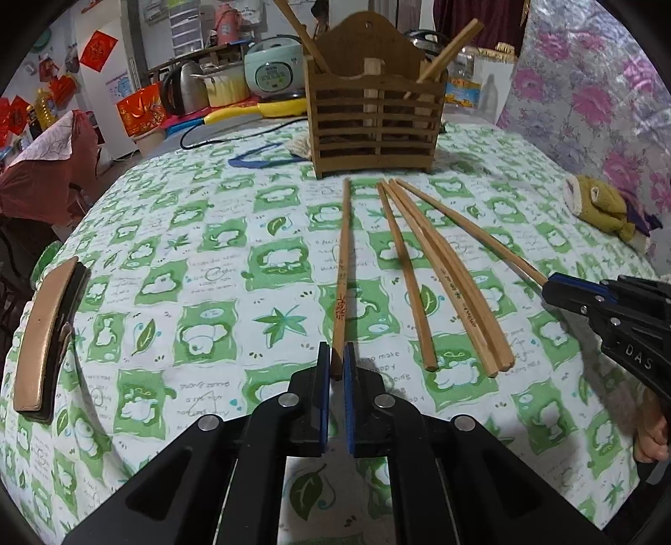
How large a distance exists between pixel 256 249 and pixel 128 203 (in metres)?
0.269

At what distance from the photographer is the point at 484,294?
16.2 centimetres

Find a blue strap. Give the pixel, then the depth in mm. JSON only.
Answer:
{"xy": [260, 157], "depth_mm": 306}

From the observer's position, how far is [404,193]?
9.26 inches

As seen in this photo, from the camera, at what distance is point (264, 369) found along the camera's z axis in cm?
13.0

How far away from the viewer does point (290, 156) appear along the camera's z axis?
30.3cm

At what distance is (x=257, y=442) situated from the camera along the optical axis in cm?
5.9

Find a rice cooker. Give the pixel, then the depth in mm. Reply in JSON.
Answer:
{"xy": [275, 69], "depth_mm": 557}

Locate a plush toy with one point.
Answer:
(604, 210)

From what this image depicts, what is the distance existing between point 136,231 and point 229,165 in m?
0.149

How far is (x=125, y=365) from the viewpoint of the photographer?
12.2cm

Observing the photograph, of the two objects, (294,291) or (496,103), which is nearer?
(294,291)

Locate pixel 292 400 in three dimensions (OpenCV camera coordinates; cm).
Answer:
(-1.5, 3.8, 7.9)

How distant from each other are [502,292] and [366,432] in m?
0.151

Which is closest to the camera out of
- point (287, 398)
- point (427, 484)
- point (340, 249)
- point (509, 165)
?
point (427, 484)

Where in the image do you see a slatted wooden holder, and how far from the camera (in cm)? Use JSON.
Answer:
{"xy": [373, 126], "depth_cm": 23.0}

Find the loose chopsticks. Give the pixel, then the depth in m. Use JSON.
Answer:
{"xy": [445, 277], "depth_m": 0.166}

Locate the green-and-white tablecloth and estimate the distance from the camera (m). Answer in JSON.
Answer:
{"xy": [201, 268], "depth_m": 0.177}

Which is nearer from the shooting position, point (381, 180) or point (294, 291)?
point (294, 291)

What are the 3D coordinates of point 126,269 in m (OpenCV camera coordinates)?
(-0.194, -0.015, 0.179)

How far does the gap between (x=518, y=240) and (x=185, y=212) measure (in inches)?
13.13

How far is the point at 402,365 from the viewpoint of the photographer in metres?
0.132

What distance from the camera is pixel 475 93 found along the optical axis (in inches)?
20.84
